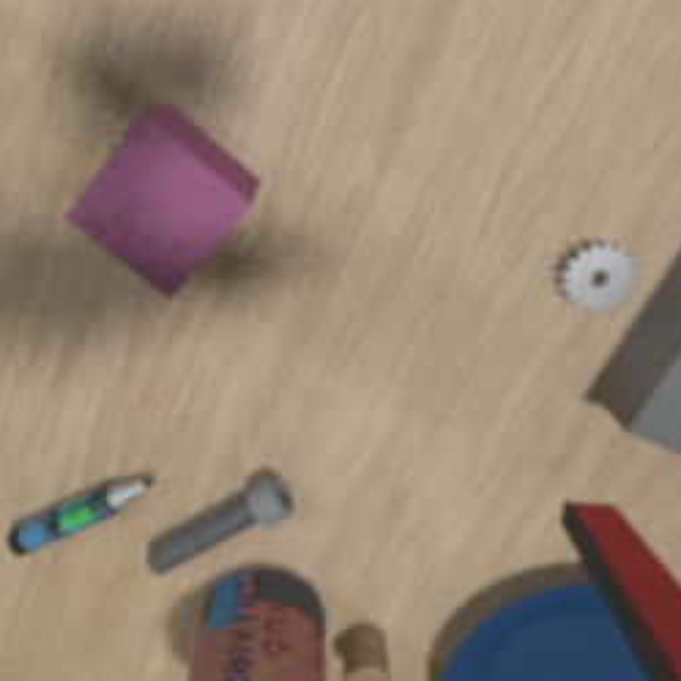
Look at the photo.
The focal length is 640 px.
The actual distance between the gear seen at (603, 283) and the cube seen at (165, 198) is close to 20.7 cm.
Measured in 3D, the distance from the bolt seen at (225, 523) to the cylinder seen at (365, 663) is 11.5 cm.
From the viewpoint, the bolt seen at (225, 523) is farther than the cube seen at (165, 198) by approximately 11.0 cm.
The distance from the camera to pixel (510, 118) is 28.7 cm.
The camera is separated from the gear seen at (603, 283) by 31.3 cm.
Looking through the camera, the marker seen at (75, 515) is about 34.8 cm away.
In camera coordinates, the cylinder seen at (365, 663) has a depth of 38.2 cm.
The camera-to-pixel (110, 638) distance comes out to 40.7 cm.
